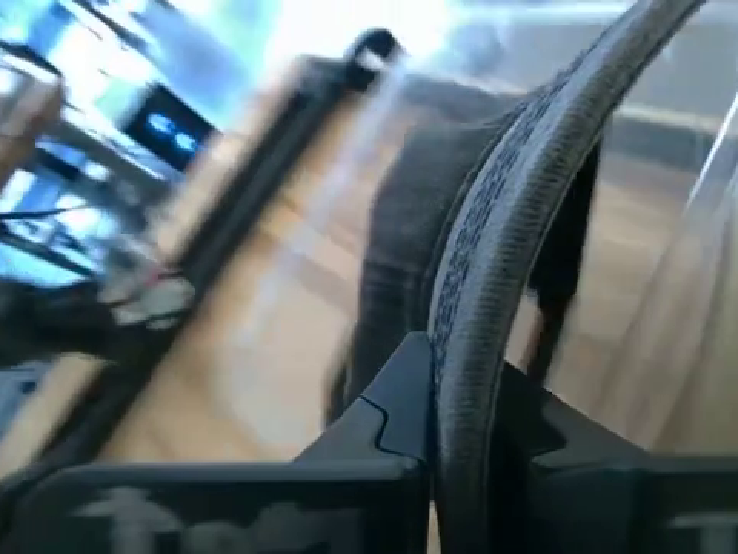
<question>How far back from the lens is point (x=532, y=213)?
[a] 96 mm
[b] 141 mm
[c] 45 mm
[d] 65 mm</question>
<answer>[d]</answer>
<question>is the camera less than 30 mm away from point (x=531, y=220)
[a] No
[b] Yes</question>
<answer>[a]</answer>
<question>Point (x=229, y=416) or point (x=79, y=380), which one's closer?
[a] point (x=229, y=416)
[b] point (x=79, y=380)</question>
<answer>[a]</answer>
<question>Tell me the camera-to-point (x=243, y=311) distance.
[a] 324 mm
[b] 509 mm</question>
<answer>[b]</answer>
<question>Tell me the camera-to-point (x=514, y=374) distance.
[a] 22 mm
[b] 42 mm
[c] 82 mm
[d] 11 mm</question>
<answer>[c]</answer>
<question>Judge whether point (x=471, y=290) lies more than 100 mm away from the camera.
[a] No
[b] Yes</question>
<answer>[a]</answer>
